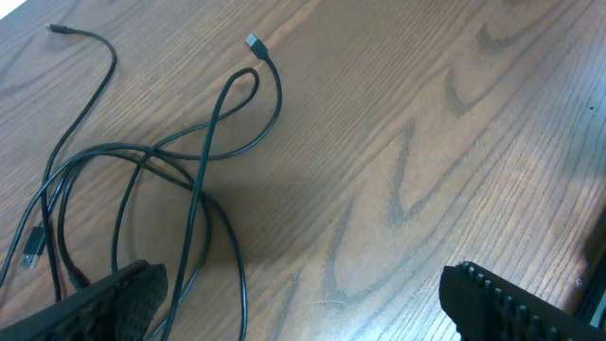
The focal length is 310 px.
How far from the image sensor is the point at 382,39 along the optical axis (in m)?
0.366

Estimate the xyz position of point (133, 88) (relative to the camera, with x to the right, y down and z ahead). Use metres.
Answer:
(-0.205, -0.099, 0.365)

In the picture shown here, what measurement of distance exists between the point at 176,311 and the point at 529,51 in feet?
1.518

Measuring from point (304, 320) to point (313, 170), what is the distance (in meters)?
0.141

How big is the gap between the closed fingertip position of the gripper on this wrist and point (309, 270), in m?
0.197

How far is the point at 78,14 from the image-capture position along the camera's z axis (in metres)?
0.413

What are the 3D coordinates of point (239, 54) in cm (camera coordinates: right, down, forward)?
(-8.0, -14.1, 37.2)

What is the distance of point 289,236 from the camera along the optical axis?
0.968ft

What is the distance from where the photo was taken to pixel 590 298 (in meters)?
0.257

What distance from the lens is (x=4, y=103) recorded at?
37.0cm

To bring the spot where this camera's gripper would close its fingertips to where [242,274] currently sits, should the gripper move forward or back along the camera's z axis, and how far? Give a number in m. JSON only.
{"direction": "forward", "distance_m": 0.189}

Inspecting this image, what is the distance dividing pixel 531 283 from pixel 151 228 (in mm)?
358

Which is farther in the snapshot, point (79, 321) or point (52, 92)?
point (52, 92)

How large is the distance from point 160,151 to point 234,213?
0.364 ft

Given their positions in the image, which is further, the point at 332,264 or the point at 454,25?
the point at 454,25

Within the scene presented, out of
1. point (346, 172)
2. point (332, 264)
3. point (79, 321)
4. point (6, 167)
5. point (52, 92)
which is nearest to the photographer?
point (79, 321)

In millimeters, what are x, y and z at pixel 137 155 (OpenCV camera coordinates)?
(-183, -17, 334)

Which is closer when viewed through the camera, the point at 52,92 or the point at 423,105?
the point at 423,105

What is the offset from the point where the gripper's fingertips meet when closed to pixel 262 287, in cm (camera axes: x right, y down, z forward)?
(-3.8, 7.3, 18.6)

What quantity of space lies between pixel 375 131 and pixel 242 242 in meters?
0.177

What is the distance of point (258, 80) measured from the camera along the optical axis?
357 mm

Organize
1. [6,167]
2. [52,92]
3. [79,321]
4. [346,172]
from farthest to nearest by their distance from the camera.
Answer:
[52,92]
[6,167]
[346,172]
[79,321]

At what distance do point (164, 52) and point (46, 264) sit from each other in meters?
0.265

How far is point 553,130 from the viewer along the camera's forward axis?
1.028ft

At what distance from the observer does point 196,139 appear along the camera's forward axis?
33.6 centimetres

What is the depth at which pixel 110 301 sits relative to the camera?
0.230 feet

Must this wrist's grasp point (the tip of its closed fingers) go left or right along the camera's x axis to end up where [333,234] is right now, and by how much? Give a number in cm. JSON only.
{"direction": "right", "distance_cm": 2.8}
